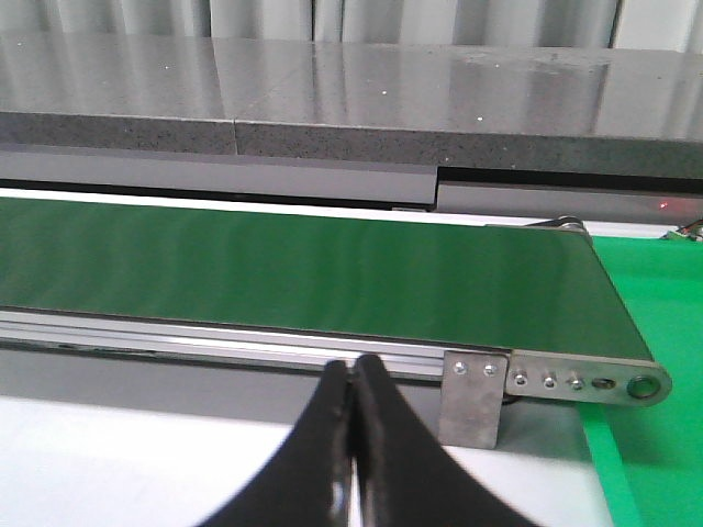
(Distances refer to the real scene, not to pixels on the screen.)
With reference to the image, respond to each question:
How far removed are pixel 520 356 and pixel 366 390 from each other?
21.4 centimetres

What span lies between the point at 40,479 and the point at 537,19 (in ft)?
3.742

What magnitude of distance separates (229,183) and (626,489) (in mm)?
502

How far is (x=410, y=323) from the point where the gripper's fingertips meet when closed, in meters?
0.200

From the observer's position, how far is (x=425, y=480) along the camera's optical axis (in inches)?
2.75

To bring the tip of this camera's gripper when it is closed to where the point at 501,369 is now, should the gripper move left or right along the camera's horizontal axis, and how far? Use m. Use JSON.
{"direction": "right", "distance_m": 0.080}

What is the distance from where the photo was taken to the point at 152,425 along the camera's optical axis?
0.339 m

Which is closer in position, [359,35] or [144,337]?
[144,337]

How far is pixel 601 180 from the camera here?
0.585 metres

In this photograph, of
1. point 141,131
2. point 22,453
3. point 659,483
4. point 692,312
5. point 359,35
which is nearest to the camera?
point 659,483

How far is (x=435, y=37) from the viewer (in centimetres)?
113.9

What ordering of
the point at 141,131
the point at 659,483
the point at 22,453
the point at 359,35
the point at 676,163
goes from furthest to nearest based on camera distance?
the point at 359,35 > the point at 141,131 > the point at 676,163 > the point at 22,453 > the point at 659,483

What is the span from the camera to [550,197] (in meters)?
0.598

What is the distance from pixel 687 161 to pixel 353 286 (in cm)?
40.2

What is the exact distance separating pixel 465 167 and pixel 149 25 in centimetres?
94.0

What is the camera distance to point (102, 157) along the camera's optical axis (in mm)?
636

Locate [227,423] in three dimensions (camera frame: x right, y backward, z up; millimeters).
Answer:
(-76, -342, -108)

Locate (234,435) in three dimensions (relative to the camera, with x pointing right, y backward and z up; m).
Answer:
(-0.069, -0.333, -0.113)

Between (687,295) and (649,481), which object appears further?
(687,295)

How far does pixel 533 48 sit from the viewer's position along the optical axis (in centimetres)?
105.6

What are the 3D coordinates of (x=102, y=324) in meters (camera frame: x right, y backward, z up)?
(-0.144, -0.320, -0.043)

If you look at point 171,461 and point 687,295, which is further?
point 687,295

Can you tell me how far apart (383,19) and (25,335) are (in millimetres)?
1012

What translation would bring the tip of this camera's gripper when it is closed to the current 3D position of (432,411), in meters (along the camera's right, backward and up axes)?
(0.048, -0.211, -0.065)

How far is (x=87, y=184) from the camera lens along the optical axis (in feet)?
2.170

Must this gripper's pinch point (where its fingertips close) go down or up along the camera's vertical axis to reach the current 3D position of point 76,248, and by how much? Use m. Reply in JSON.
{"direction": "up", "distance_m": 0.033}

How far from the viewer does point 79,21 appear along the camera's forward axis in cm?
124.2
